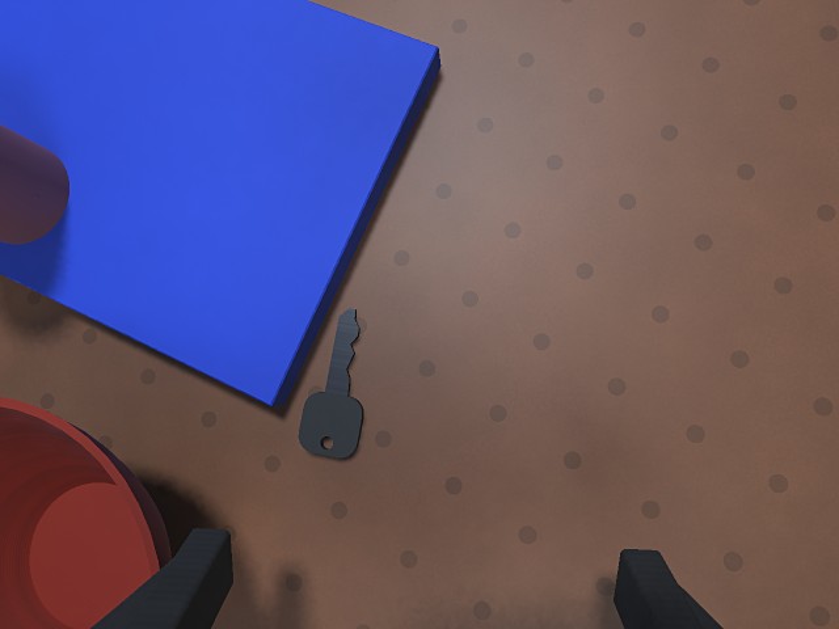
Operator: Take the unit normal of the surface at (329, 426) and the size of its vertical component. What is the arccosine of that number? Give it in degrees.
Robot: 0
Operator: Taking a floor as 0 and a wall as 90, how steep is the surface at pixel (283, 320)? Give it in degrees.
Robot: 0
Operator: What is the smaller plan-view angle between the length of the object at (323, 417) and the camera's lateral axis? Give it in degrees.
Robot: 80
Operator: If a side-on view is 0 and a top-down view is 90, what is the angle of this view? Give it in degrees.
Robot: 81
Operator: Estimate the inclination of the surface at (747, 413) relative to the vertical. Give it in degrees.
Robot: 90
